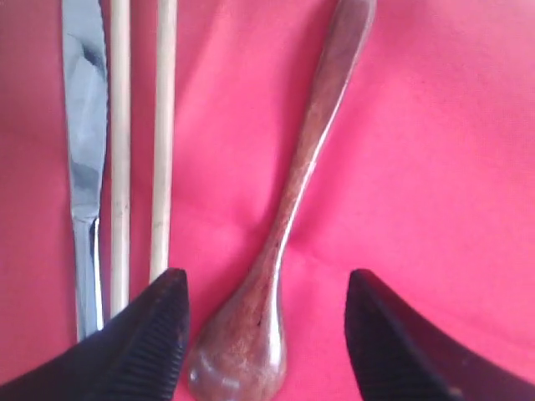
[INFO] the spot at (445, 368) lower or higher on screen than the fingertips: lower
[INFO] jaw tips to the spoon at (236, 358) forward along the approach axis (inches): 1
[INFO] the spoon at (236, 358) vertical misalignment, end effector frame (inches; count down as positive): 2
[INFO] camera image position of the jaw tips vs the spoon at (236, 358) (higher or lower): higher
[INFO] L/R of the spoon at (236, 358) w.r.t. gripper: left
